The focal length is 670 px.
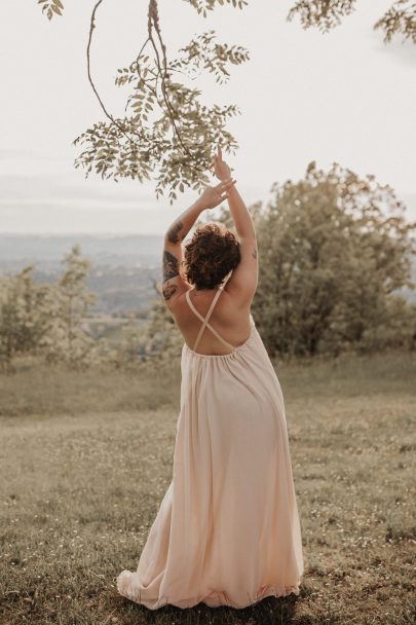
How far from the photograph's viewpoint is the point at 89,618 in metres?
4.88

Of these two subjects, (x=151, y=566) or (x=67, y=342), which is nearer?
(x=151, y=566)

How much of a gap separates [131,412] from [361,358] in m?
9.03

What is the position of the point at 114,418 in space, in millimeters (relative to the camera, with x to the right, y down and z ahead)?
(-2128, 2421, 15266)

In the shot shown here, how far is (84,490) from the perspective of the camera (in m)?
8.62

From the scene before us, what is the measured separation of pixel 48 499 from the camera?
8242mm

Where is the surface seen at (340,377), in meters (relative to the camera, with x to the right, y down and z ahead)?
(3.82, 1.88, 19.33)

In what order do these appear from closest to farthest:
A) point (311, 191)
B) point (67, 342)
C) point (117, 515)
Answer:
point (117, 515) → point (311, 191) → point (67, 342)

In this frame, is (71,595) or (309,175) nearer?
(71,595)

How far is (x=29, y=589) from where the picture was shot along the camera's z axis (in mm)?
5371

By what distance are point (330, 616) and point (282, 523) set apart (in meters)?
0.77

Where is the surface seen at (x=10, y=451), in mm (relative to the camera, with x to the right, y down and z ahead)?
(-3376, 2383, 11477)

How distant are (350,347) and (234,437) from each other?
2065 cm

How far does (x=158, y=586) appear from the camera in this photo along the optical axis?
501cm

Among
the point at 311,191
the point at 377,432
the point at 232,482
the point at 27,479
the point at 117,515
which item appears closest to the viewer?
the point at 232,482

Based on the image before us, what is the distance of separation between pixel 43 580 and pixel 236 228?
3.30m

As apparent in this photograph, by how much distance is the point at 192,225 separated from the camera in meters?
4.87

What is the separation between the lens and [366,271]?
83.1ft

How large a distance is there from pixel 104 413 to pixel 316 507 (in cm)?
936

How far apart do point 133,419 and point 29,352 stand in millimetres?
10674

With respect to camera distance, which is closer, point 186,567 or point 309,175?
point 186,567

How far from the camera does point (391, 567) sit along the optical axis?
5.88m

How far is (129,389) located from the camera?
60.3 ft
